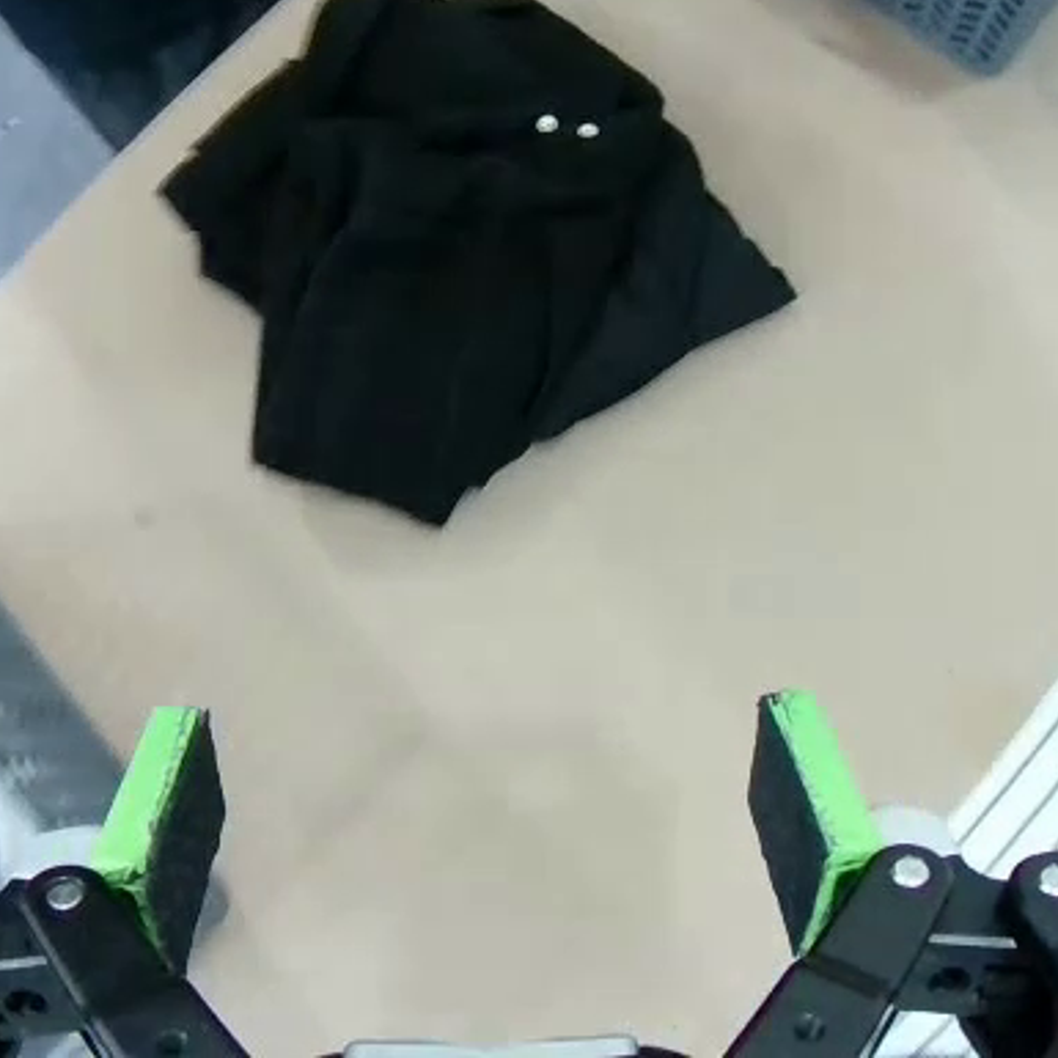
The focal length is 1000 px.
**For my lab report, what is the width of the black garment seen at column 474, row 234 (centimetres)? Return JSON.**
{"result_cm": 22.6}

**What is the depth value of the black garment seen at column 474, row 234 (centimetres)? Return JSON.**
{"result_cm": 43.9}

